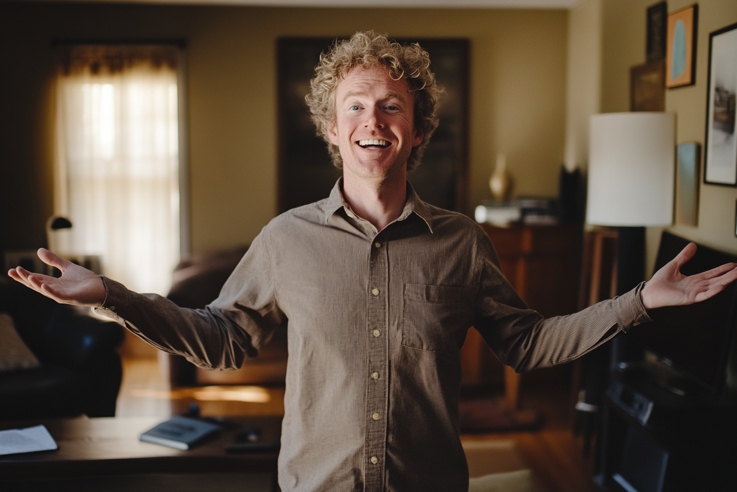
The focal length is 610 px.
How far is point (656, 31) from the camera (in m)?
3.129
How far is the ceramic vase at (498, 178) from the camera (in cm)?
448.8
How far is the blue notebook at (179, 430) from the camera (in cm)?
224.8
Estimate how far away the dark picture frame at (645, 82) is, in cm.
323.8
